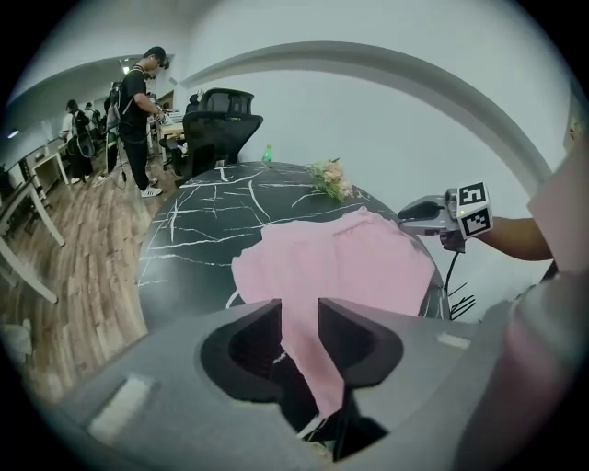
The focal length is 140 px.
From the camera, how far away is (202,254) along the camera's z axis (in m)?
0.186

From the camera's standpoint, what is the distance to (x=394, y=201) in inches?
30.46

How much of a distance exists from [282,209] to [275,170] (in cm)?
25.1

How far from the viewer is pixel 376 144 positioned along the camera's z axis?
2.289ft

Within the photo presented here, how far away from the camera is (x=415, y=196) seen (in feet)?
2.233

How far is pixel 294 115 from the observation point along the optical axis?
90.3 cm

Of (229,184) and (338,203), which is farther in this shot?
(338,203)

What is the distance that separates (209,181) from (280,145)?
99.2 centimetres

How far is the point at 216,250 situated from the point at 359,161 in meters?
0.942

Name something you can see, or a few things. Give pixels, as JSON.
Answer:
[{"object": "pink cloth", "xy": [340, 262]}]

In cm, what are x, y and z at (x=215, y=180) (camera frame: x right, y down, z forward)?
(-22.5, -14.2, 34.2)

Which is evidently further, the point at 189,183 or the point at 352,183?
the point at 352,183

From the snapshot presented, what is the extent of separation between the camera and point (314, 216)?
0.336 m

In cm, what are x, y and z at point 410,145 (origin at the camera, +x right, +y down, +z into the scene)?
(64.9, -49.1, 58.4)

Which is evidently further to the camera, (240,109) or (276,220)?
(240,109)

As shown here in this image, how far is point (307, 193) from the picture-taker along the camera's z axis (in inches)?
16.54

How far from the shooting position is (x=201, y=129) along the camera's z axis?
59.3 cm

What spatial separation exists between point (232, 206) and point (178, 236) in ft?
0.414
